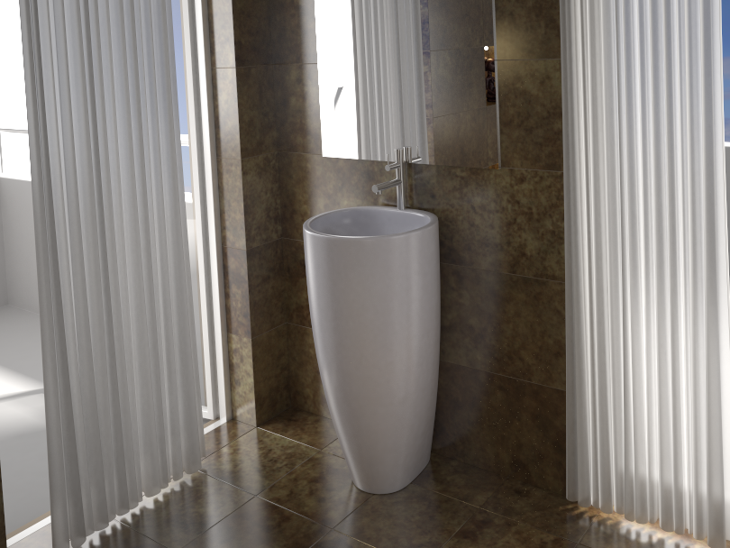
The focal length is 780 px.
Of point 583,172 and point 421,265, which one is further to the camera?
point 421,265

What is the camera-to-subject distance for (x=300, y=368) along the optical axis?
3.40 meters

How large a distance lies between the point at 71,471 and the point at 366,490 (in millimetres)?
937

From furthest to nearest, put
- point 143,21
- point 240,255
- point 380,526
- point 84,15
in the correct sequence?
point 240,255 > point 380,526 > point 143,21 > point 84,15

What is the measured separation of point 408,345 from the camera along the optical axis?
103 inches

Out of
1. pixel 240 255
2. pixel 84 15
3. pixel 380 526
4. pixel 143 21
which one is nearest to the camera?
pixel 84 15

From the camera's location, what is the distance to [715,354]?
227 centimetres

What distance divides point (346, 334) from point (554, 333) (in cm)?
67

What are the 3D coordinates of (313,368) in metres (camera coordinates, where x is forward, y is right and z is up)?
(3.36, -0.21, -0.36)

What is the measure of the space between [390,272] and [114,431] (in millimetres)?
1029

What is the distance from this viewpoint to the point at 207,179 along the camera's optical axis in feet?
10.2

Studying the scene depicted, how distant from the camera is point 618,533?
2.58 m

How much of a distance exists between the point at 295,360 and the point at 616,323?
56.9 inches

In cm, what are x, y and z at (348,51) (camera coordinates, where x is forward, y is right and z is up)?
(281, -7, 81)

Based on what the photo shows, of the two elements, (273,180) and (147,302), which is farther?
(273,180)

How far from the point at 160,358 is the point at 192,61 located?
3.62ft

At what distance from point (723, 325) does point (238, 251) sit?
1.77m

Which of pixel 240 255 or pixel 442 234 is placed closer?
pixel 442 234

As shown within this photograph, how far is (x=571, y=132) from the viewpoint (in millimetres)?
2333

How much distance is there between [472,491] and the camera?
9.30ft

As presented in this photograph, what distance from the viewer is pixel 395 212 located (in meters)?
2.81

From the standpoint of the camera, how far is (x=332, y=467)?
9.95ft

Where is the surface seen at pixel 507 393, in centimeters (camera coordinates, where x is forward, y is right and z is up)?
(280, 49, -39)
